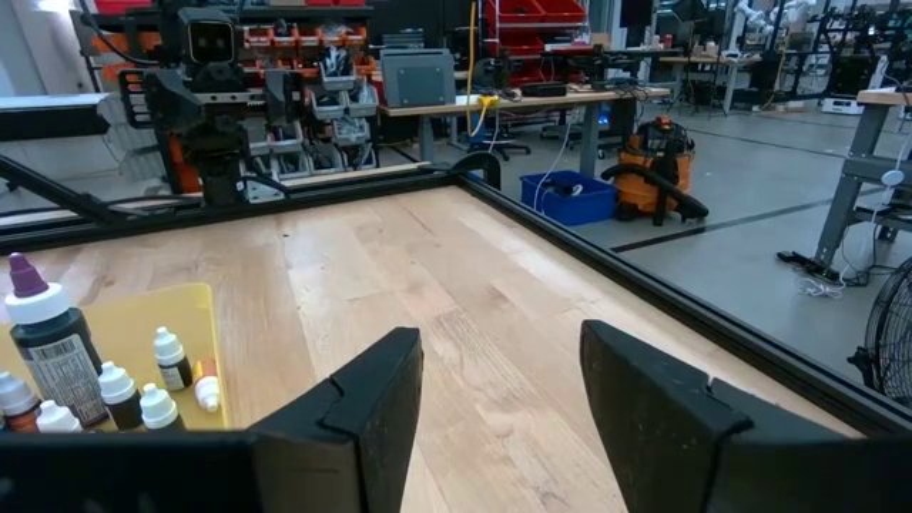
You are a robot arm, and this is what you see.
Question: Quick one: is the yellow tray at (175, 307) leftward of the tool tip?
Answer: yes

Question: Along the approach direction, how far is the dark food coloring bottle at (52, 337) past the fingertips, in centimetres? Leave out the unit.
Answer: 14.0

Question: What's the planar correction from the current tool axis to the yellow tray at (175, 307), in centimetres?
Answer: left 21.9 / down 9.7

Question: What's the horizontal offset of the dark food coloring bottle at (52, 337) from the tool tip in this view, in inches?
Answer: left 9.8

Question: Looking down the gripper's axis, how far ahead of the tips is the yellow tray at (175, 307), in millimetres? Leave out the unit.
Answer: 208

